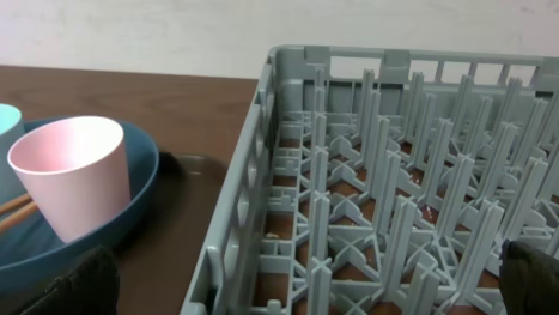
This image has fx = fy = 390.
By how much, and which way, is the wooden chopstick at (7,222) off to the side of the gripper?
Close to 21.2 centimetres to the left.
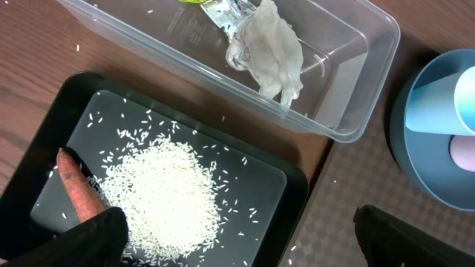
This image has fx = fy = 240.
By how much, and which way, is the black tray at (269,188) off to the side of the gripper?
Close to 3.8 centimetres to the right.
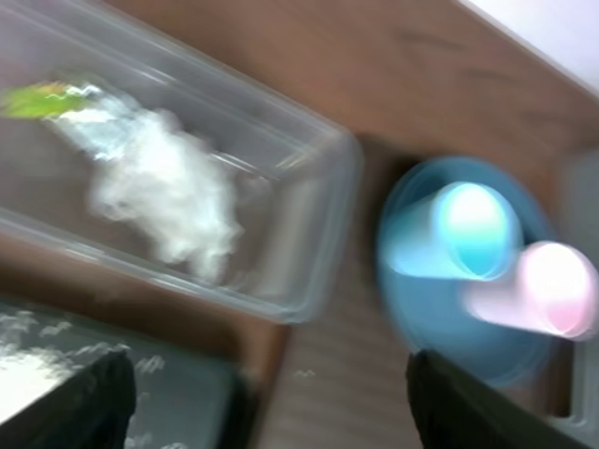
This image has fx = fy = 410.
By how much, and which way, is the blue plate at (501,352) off to the side of the gripper?
Close to 21.5 centimetres to the right.
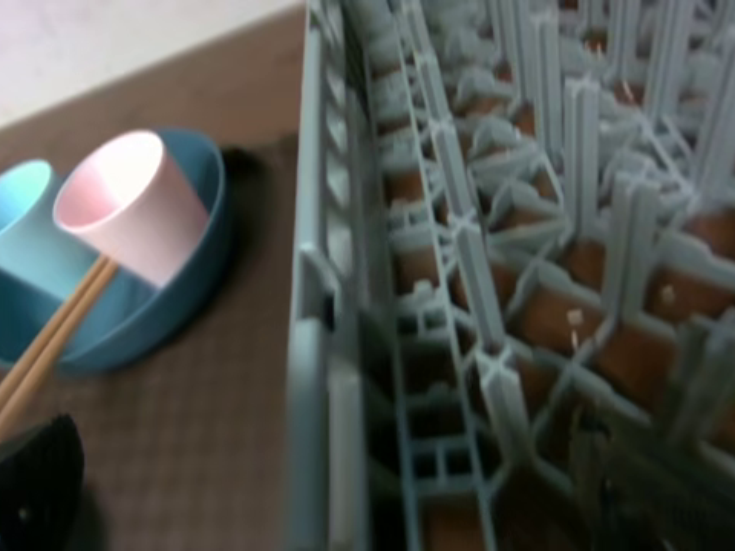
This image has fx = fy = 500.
By how much, and which way, is the wooden chopstick at (42,352) off to the side of the gripper?
Close to 15.1 centimetres to the left.
